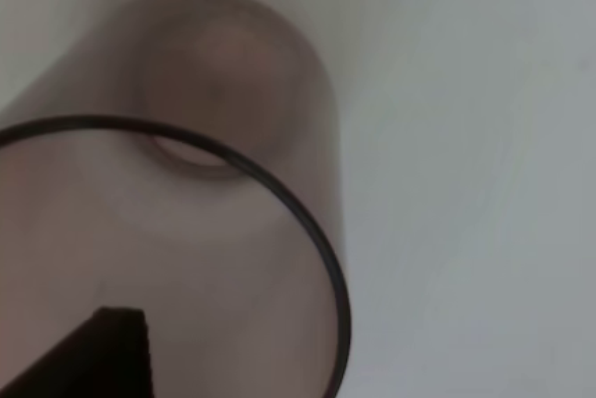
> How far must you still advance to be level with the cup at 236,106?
0.100 meters
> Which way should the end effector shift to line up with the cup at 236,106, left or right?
Left
